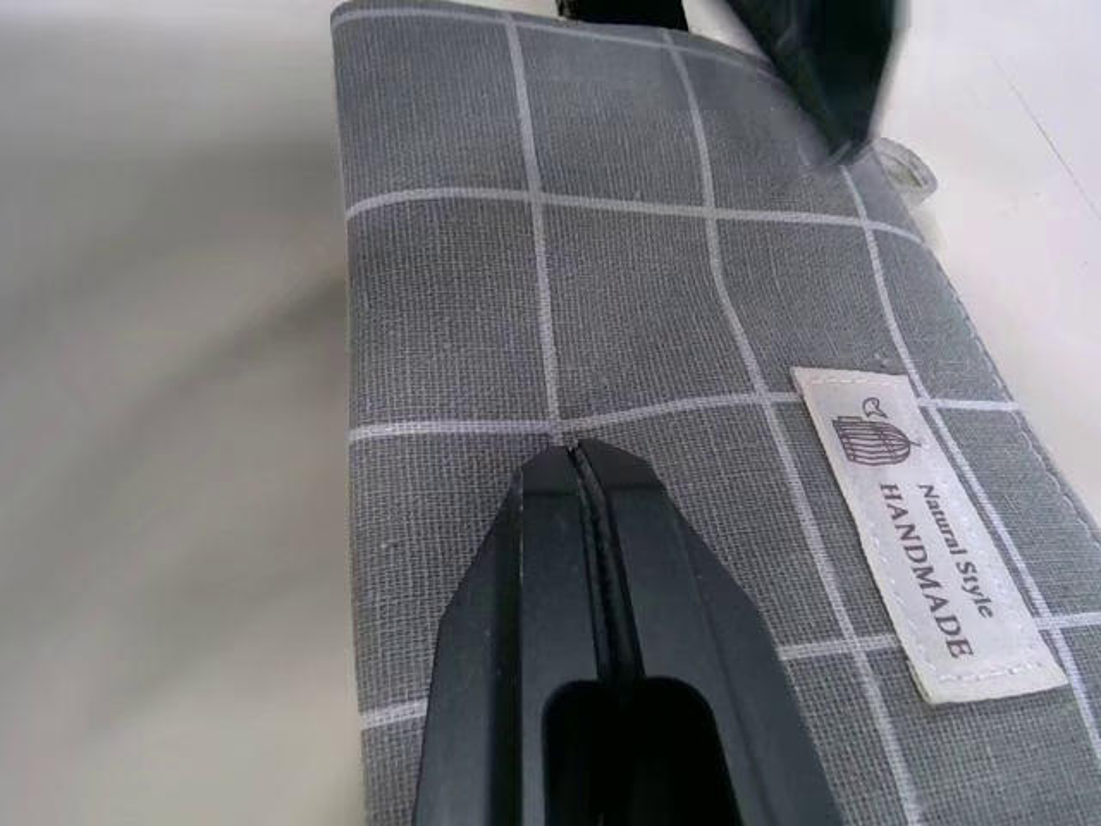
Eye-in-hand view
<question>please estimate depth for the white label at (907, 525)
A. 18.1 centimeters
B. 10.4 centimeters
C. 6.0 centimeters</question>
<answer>B.</answer>
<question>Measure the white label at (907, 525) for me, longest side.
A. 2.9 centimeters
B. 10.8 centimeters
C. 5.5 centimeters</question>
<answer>C.</answer>
